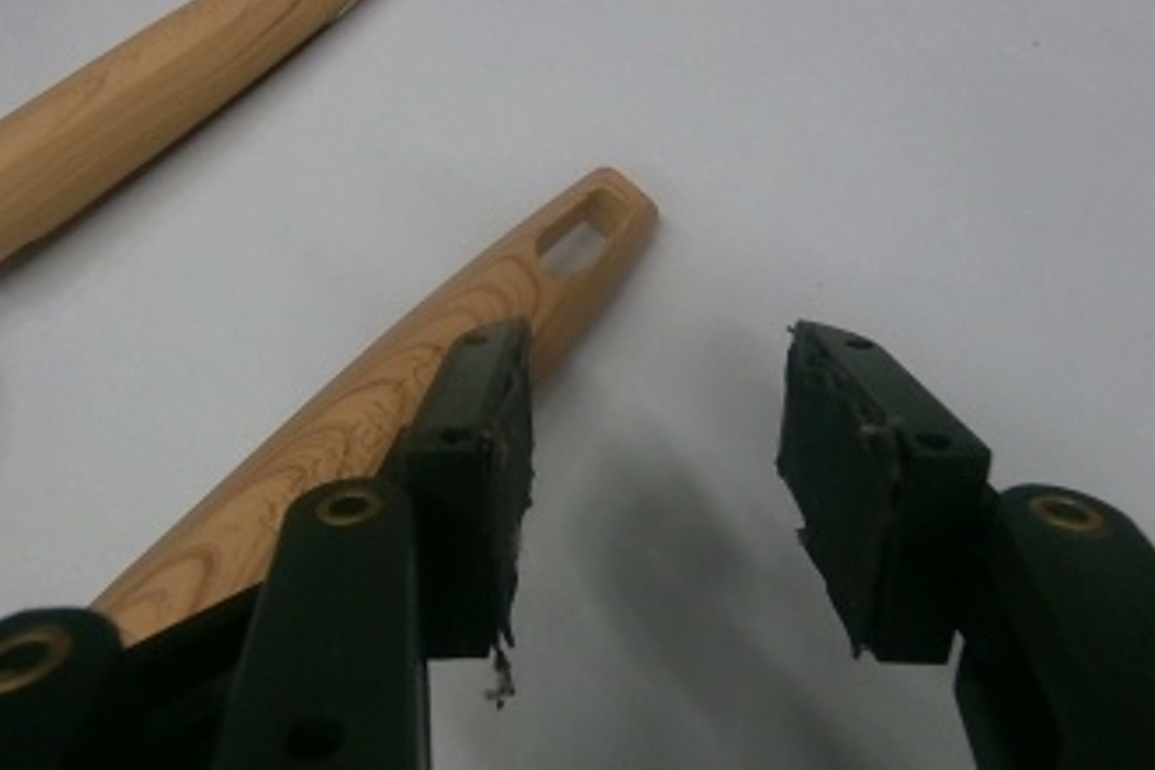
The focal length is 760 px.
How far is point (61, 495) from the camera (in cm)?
12.9
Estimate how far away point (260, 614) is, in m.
0.058
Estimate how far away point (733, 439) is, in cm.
13.1
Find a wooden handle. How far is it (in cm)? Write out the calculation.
Pixel: (36, 166)
Edges: (118, 45), (178, 136)
Apparent size = √((178 − 118)² + (136 − 45)²) = 109 px
Actual size ≈ 2.1 cm
Distance from the camera = focal length × actual size / apparent size = 760 × 2.1 / 109 = 14.6 cm
